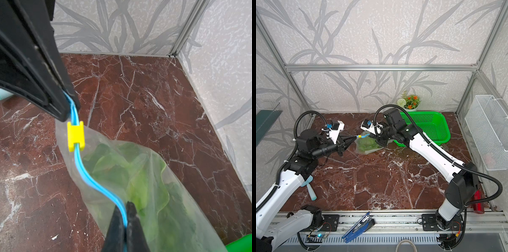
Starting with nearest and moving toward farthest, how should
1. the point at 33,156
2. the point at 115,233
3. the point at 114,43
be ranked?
1. the point at 115,233
2. the point at 33,156
3. the point at 114,43

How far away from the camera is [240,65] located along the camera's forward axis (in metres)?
0.455

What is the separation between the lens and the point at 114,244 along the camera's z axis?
0.062 m

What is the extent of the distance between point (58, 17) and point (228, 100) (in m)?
0.641

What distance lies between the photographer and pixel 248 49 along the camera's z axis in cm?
42.7

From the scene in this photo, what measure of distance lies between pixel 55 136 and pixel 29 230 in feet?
0.631

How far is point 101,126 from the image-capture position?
1.376ft

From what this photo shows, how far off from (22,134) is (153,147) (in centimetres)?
35.1

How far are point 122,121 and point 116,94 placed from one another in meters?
0.097

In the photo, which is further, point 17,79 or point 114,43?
point 114,43

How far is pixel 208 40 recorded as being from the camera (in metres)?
0.546

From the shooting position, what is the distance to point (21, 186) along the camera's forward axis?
31.0cm

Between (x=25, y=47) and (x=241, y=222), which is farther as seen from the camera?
(x=241, y=222)

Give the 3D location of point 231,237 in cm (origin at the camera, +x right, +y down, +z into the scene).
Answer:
(26.8, 26.4, 36.5)

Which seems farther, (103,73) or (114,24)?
(114,24)

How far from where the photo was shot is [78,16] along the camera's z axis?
1.654 ft

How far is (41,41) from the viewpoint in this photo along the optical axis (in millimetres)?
76

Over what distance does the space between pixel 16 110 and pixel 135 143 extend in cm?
33.5

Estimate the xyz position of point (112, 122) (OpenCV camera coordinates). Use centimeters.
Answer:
(-4.3, -1.1, 43.4)

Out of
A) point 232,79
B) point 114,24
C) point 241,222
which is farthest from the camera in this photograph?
point 114,24

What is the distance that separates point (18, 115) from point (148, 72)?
45.4cm

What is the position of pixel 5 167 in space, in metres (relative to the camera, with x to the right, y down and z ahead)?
(-0.272, 0.088, 0.318)

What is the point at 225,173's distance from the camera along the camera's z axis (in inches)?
17.54
